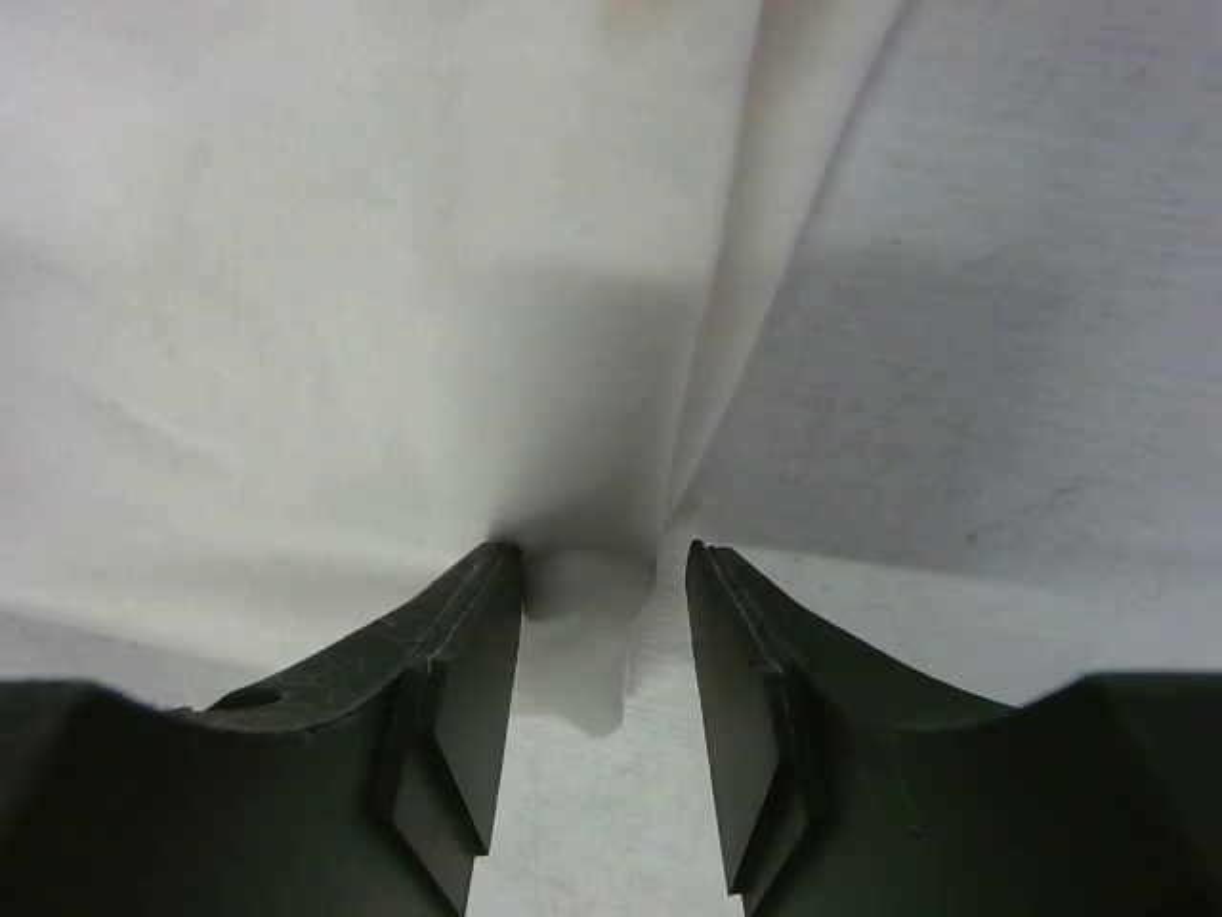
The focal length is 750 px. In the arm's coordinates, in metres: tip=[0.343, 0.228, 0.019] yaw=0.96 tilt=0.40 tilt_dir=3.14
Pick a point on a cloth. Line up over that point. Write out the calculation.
Cloth: pixel (379, 285)
Going straight down, the gripper lands at: (596, 539)
Error right in the image ≈ -0.038 m
Error up in the image ≈ 0.052 m
Image right, in the arm's axes = (cos(yaw), sin(yaw)) = (cos(0.96), sin(0.96)) = (0.574, 0.819)
Image up, in the arm's axes = (-sin(yaw), cos(yaw)) = (-0.819, 0.574)
Move = error right * image right + error up * image up = -0.038 * (0.574, 0.819) + 0.052 * (-0.819, 0.574) = (-0.064, -0.001) m
Goal = tip + move = (0.343, 0.228) + (-0.064, -0.001) = (0.279, 0.227) m
Distance to move = sqrt((-0.064)^2 + (-0.001)^2) = 0.064 m
Lined up to begin with (within 0.02 m)? 0.064 >= 0.02, so no
